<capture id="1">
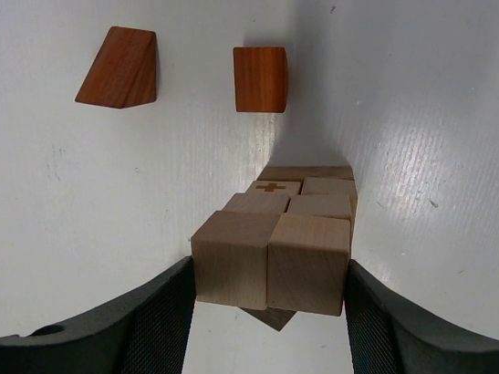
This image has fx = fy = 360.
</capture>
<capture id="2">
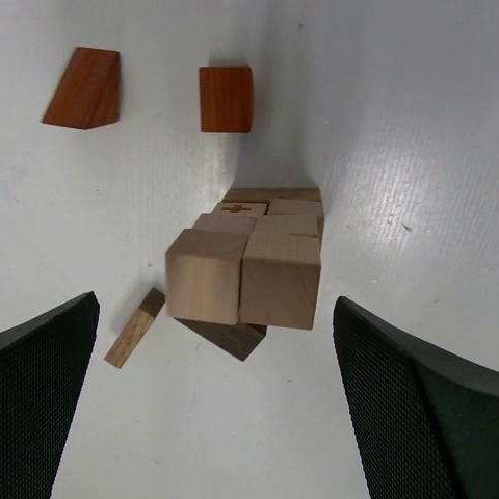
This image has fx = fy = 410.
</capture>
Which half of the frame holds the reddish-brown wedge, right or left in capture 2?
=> Left
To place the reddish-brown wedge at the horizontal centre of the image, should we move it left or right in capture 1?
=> Right
